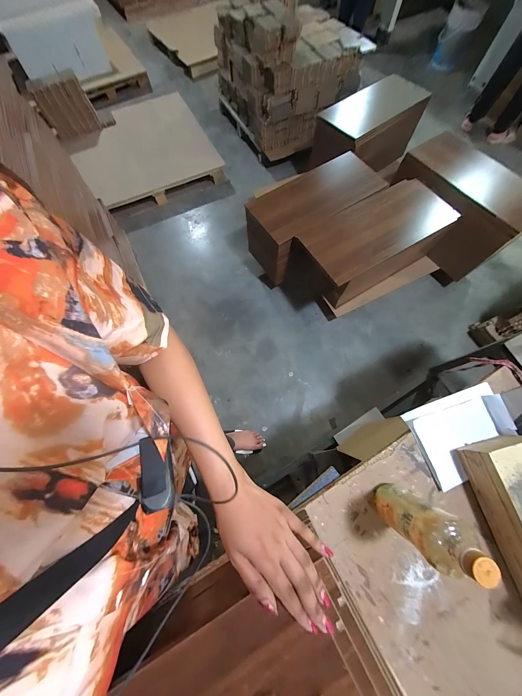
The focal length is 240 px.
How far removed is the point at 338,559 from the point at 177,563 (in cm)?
28.7

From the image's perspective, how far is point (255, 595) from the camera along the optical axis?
0.873 feet

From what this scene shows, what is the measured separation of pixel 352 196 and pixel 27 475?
1.56 metres

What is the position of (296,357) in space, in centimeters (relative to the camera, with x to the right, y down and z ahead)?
(22.0, 5.7, 146.1)

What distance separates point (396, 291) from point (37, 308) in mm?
1793

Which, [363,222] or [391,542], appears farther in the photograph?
[363,222]

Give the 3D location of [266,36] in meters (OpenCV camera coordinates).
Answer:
(0.034, -1.792, 1.364)

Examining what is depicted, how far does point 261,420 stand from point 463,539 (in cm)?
107.4

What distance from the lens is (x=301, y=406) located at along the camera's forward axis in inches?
53.85

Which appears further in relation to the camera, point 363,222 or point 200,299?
point 200,299

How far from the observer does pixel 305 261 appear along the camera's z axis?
131.7 centimetres

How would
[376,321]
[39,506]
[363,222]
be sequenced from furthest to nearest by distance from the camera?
[376,321] > [363,222] > [39,506]

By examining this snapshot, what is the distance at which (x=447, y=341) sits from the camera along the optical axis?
1.54 metres

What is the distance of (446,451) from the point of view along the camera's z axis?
1.619ft

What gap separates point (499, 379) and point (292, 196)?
4.019 ft

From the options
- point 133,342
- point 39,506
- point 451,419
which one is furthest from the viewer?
point 451,419

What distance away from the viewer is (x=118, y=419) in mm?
171

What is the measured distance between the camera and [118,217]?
2.00 meters

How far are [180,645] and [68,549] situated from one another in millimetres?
232

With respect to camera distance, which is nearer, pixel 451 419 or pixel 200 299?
pixel 451 419

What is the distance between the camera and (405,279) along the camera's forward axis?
1.57 meters

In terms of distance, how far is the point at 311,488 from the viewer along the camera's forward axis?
0.48 metres

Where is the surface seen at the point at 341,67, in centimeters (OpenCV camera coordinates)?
(54.4, -189.3, 159.6)
